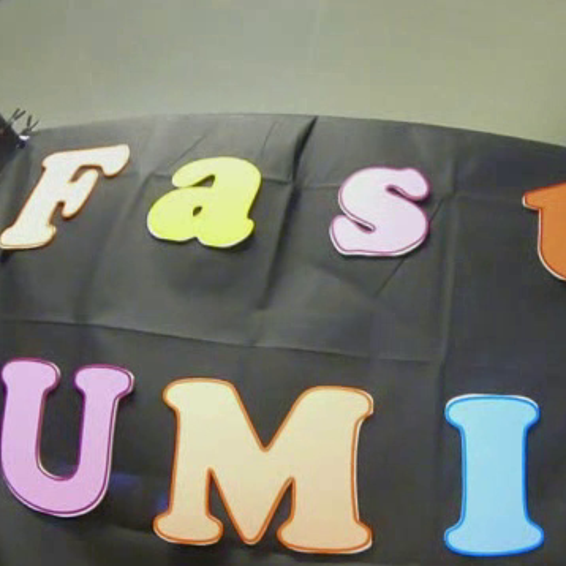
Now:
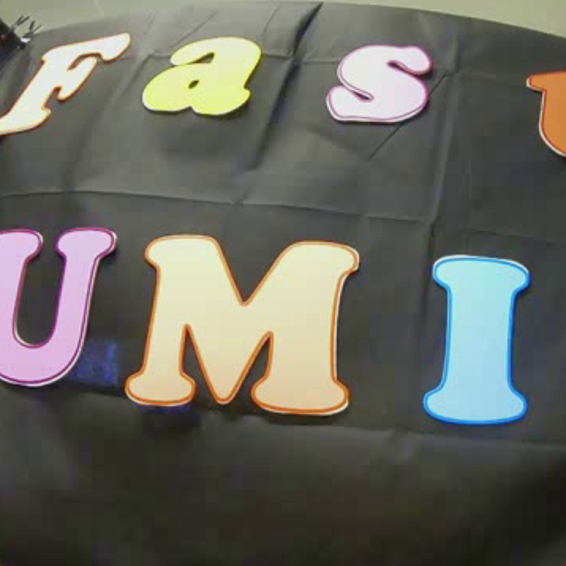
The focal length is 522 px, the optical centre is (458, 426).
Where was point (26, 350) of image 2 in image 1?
[52, 481]
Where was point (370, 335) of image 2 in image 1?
[389, 477]
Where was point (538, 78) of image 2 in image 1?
[533, 195]
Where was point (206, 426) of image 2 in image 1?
[234, 562]
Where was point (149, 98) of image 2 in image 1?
[154, 224]
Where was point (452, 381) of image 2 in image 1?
[471, 517]
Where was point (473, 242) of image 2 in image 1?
[482, 379]
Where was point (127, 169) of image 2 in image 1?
[138, 304]
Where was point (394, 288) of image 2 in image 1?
[409, 430]
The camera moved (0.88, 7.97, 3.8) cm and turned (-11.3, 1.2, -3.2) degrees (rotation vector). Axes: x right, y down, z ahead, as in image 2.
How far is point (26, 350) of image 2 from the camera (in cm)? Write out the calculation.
Match in image 1: (52, 481)
Lens distortion: too large to triangulate
Estimated depth: about 64.6 cm
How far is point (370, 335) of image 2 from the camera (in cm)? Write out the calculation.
Match in image 1: (389, 477)
Lens distortion: too large to triangulate
Estimated depth: about 80.7 cm
